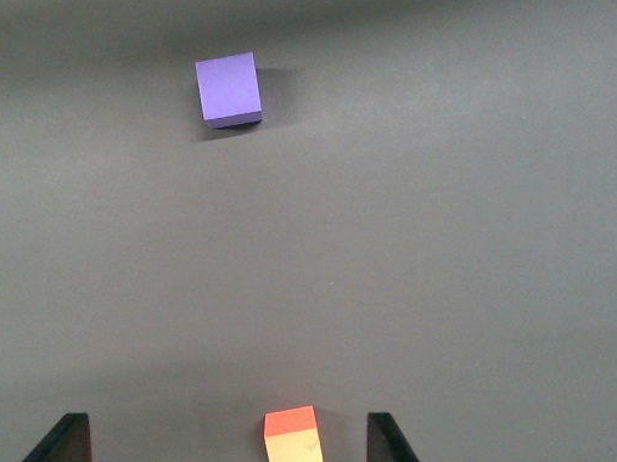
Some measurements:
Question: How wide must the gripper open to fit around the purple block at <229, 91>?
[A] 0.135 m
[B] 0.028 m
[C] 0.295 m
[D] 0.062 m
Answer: D

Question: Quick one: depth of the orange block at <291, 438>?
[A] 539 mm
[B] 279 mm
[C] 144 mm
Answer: A

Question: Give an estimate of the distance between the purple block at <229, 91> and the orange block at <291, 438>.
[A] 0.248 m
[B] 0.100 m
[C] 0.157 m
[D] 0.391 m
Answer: D

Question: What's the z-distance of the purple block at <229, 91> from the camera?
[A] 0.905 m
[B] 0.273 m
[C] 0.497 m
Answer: C

